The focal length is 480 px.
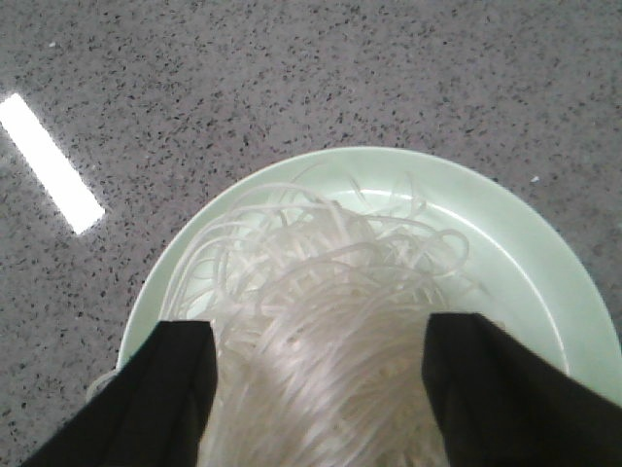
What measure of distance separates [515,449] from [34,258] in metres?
0.232

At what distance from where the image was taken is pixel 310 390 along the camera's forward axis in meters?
0.168

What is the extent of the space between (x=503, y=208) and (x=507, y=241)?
1.4 centimetres

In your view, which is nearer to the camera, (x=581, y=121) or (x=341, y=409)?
(x=341, y=409)

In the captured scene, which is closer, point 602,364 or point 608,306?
point 602,364

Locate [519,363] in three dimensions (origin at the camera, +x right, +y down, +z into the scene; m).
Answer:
(0.037, 0.024, 0.084)

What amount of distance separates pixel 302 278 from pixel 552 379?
131mm

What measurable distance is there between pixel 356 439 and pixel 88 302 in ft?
0.448

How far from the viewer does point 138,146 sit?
0.250m

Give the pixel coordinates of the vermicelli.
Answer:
(330, 264)

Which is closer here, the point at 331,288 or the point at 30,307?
the point at 331,288

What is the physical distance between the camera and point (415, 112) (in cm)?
23.3

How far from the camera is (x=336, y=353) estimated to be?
0.573 ft

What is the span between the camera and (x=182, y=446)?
0.079m

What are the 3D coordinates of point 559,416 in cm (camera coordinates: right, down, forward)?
(3.7, 2.8, 7.1)

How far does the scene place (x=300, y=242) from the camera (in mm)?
213

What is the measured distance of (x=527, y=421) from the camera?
0.247ft

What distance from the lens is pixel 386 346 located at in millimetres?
177
